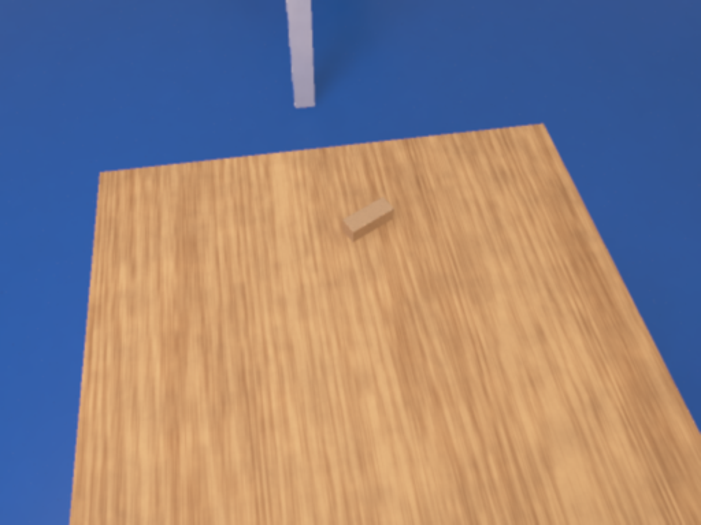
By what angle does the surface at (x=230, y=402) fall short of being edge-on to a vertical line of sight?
Roughly 90 deg.
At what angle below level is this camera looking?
Roughly 58 deg.
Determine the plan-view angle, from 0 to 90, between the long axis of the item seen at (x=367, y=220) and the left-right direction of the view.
Roughly 36 deg.
